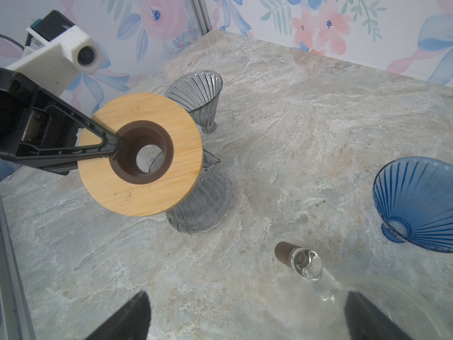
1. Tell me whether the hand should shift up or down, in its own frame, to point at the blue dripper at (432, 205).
Down.
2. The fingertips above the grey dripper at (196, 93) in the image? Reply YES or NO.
NO.
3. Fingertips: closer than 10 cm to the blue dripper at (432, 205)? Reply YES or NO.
NO.
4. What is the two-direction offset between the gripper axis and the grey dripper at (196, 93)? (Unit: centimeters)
Left 9.6 cm, up 5.4 cm.
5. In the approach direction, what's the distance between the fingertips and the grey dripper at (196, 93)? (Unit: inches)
14.9 in.
